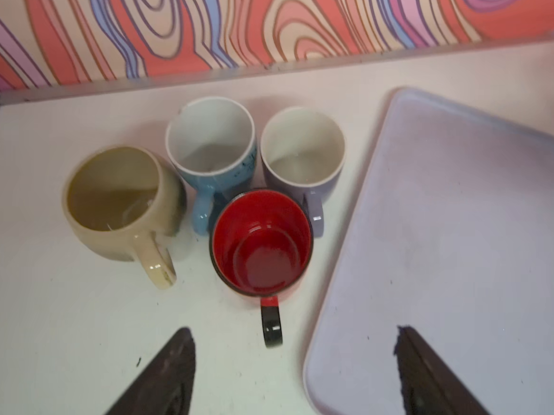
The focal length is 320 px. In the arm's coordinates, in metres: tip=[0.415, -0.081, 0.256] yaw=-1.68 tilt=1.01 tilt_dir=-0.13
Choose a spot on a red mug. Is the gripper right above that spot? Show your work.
Red mug: at (262, 238)
Going straight down, the gripper lands at: (282, 367)
Gap right in the picture ≈ -0.023 m
Gap up in the picture ≈ 0.106 m
Picture right, in the arm's axes = (cos(yaw), sin(yaw)) = (cos(-1.68), sin(-1.68)) = (-0.109, -0.994)
Picture up, in the arm's axes = (-sin(yaw), cos(yaw)) = (0.994, -0.109)
Move = gap right × picture right + gap up × picture up = -0.023 × (-0.109, -0.994) + 0.106 × (0.994, -0.109) = (0.108, 0.011) m
New position = tip + move = (0.415, -0.081) + (0.108, 0.011) = (0.523, -0.070) m
Distance to move = √(0.108² + 0.011²) = 0.109 m
Lined up (within 0.02 m)? 0.109 ≥ 0.02, so no
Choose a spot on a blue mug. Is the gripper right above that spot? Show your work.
Blue mug: at (202, 119)
Going straight down, the gripper lands at: (282, 367)
Gap right in the picture ≈ -0.085 m
Gap up in the picture ≈ 0.202 m
Picture right, in the arm's axes = (cos(yaw), sin(yaw)) = (cos(-1.68), sin(-1.68)) = (-0.109, -0.994)
Picture up, in the arm's axes = (-sin(yaw), cos(yaw)) = (0.994, -0.109)
Move = gap right × picture right + gap up × picture up = -0.085 × (-0.109, -0.994) + 0.202 × (0.994, -0.109) = (0.210, 0.062) m
New position = tip + move = (0.415, -0.081) + (0.210, 0.062) = (0.625, -0.019) m
Distance to move = √(0.210² + 0.062²) = 0.219 m
Lined up (within 0.02 m)? 0.219 ≥ 0.02, so no
